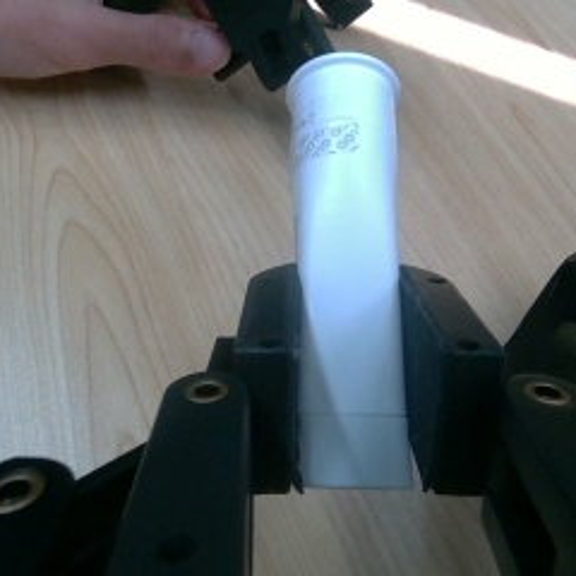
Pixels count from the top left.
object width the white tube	1.9 cm
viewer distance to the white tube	11.9 cm
